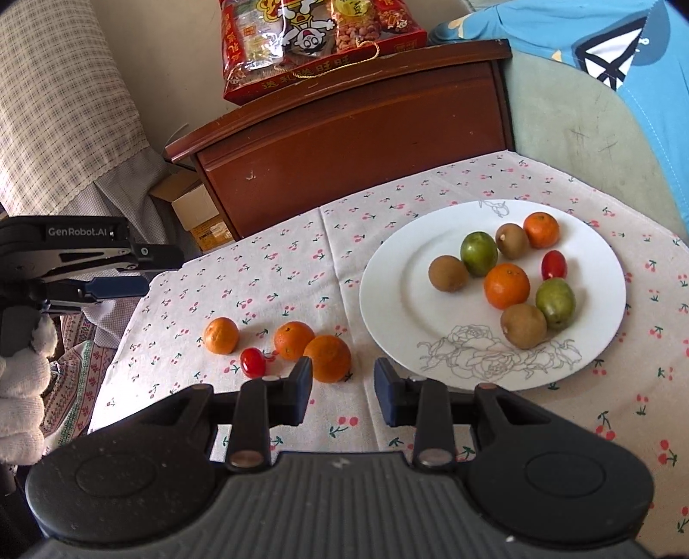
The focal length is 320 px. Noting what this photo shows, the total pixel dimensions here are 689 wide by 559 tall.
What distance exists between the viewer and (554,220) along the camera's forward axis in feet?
0.69

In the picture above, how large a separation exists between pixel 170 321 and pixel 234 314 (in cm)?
10.2

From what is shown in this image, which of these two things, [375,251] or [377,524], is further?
[375,251]

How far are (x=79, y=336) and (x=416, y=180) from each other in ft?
2.16

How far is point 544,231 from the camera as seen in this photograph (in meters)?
0.21

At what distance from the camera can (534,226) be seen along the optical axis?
8.43 inches

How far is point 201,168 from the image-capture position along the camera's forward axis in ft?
1.34

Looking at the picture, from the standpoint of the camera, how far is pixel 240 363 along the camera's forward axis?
0.25 metres

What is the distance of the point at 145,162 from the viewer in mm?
561

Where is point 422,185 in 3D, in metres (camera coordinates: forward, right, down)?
(0.375, 0.101, -0.129)

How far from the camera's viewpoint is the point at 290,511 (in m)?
0.04

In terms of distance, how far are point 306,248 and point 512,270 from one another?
0.23 m

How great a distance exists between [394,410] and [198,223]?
1.952 ft

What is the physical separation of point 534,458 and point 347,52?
60.9 centimetres

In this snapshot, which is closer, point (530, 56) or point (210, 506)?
point (210, 506)

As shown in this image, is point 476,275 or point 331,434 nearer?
point 331,434

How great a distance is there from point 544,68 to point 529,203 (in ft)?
0.60

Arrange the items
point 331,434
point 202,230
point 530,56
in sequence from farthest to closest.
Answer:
point 202,230 > point 530,56 > point 331,434

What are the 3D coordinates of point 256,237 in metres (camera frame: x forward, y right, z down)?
(0.412, -0.111, -0.069)

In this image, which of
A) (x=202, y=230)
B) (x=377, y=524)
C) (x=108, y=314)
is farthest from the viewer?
(x=202, y=230)

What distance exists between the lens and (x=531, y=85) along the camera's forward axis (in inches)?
11.38

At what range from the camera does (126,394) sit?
26.1cm

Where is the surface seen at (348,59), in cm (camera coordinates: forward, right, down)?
(47.5, 1.5, -42.0)
